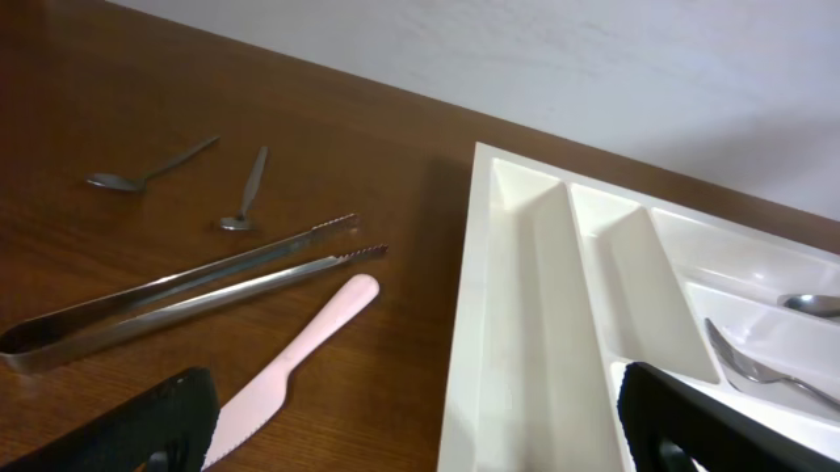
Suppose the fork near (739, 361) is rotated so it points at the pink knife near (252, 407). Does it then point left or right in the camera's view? left
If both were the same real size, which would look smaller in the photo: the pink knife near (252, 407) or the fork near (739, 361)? the fork
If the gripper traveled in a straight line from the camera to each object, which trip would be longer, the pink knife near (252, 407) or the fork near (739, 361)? the fork
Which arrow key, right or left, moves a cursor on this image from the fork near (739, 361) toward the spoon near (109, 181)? left
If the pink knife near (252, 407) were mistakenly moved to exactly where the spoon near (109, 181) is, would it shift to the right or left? left
